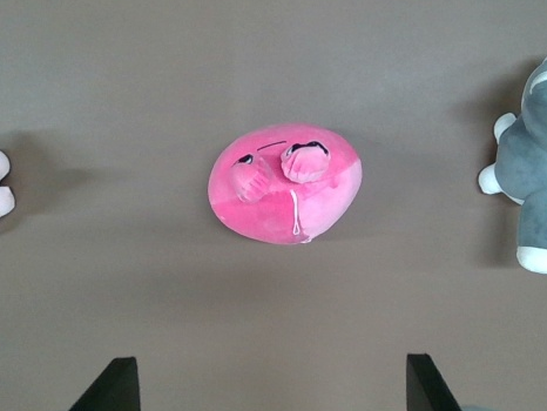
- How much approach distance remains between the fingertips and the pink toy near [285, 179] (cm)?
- 33.0 cm in the pointing direction.
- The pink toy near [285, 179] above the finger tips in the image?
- Yes.
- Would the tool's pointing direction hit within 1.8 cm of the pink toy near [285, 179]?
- No.
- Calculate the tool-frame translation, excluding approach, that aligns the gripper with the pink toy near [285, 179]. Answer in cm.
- You'd move 0.5 cm to the left and 4.2 cm up.
